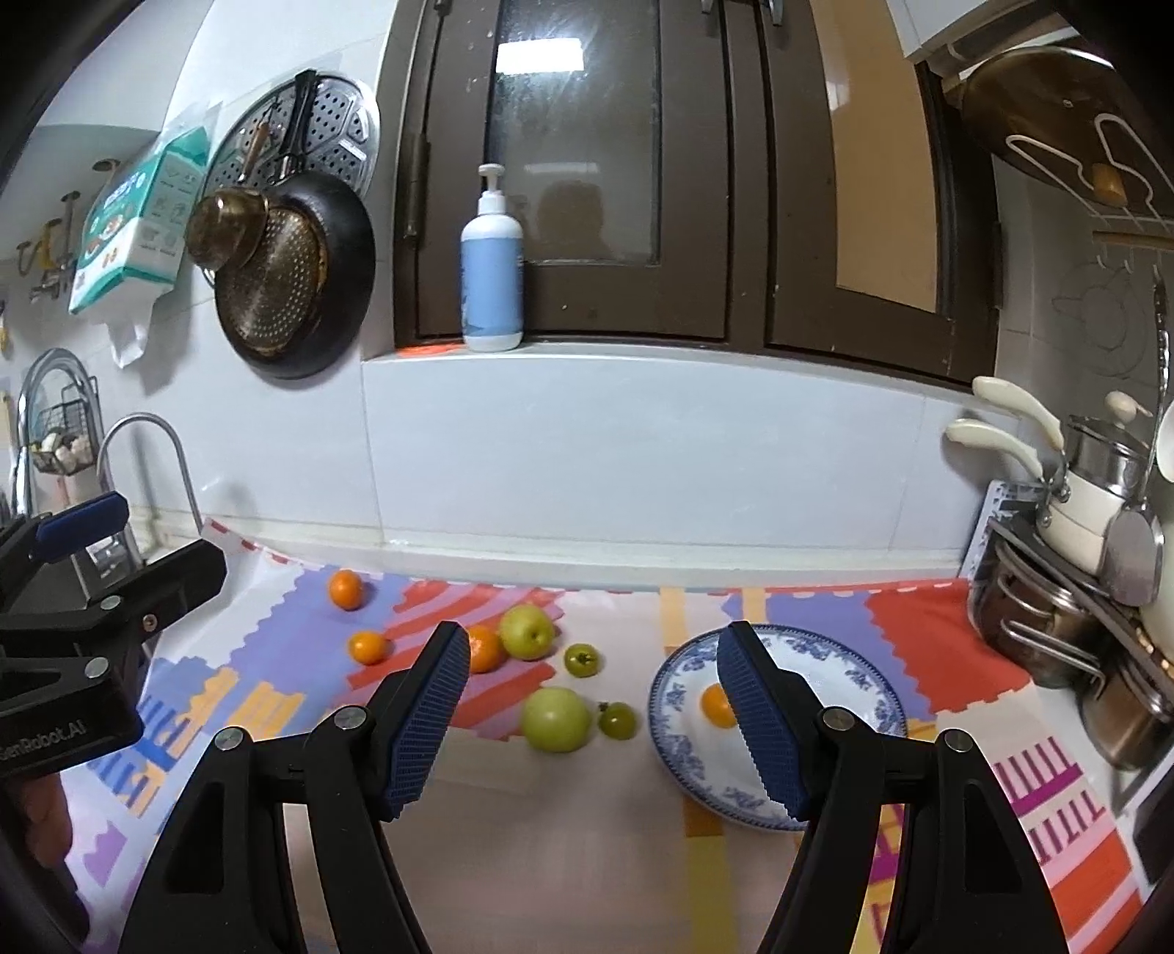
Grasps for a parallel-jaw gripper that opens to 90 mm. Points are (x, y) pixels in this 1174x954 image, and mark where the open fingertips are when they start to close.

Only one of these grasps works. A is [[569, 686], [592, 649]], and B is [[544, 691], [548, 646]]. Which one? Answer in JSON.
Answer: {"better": "A", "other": "misses"}

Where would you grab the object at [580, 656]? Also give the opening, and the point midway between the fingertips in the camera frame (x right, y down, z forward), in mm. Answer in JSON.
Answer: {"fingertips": [[558, 663], [605, 672]], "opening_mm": 41, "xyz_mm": [-11, 137, 364]}

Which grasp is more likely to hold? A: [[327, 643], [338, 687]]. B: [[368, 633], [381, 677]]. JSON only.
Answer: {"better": "B", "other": "misses"}

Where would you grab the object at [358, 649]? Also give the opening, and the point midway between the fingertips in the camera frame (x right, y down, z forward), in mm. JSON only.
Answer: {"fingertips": [[340, 644], [403, 663]], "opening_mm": 72, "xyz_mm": [-202, 134, 359]}

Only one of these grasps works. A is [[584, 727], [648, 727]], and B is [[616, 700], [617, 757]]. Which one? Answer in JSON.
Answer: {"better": "B", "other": "blocked"}

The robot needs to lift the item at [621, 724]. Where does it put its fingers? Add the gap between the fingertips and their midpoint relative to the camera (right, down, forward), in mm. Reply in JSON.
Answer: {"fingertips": [[615, 694], [618, 765]], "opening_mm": 69, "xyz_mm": [17, 164, 306]}

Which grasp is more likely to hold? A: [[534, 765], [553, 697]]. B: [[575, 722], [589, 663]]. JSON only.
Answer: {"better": "A", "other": "finger_hits_object"}

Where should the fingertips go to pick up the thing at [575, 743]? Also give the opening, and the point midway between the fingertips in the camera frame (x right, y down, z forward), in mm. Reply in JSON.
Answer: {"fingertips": [[507, 712], [605, 754]], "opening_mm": 81, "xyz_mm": [-28, 162, 293]}

